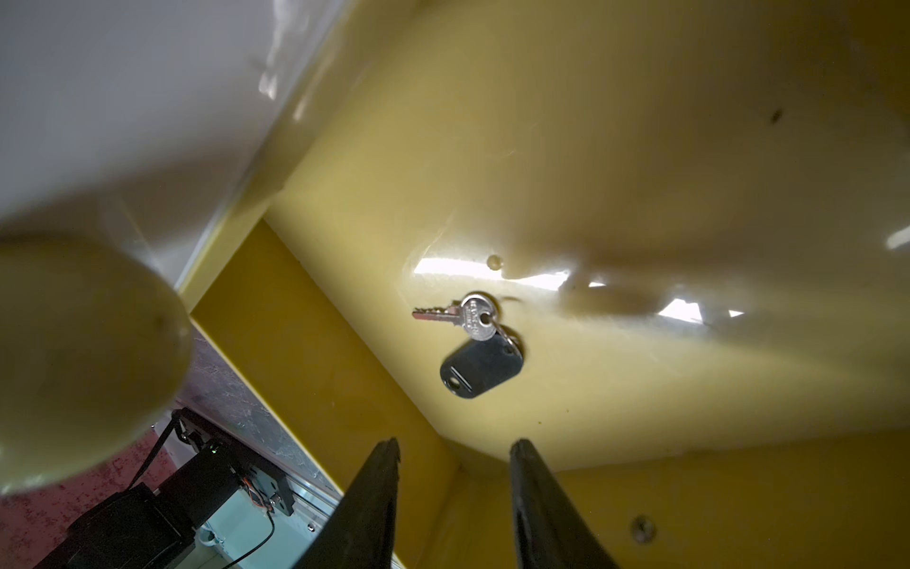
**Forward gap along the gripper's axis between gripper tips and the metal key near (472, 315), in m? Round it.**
0.05 meters.

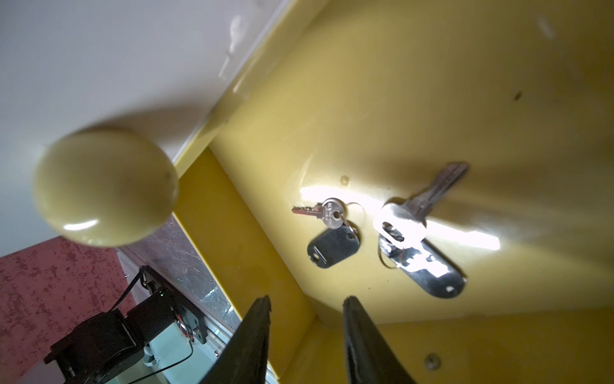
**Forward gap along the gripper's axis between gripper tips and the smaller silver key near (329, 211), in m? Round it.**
0.06 meters.

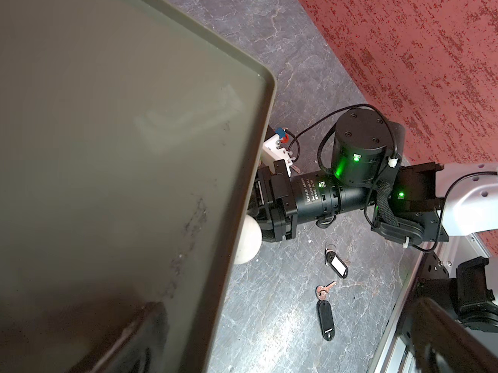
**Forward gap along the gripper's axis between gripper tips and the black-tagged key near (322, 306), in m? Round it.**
0.19 meters.

